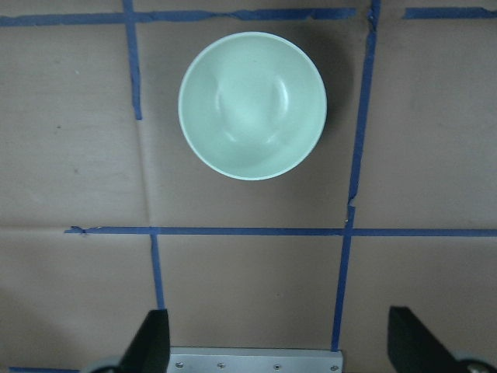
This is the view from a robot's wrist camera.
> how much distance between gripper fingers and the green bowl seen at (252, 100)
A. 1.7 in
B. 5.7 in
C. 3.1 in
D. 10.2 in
D. 10.2 in
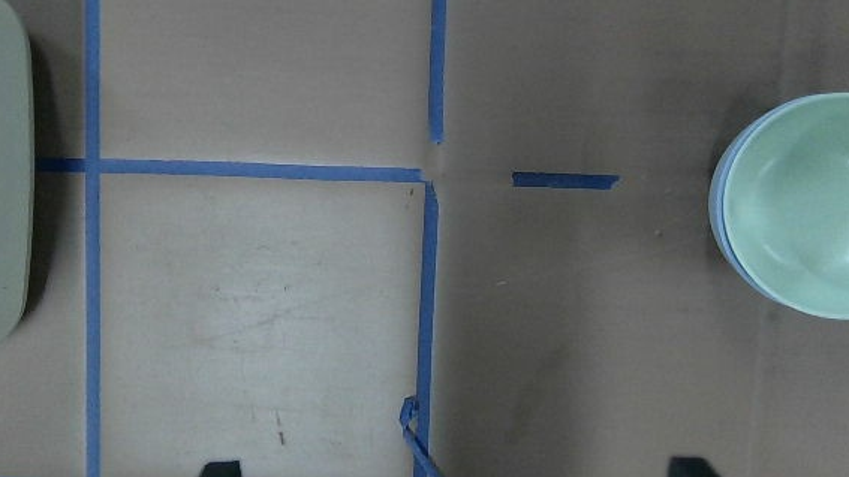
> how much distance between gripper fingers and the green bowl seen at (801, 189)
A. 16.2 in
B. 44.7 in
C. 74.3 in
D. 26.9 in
A. 16.2 in
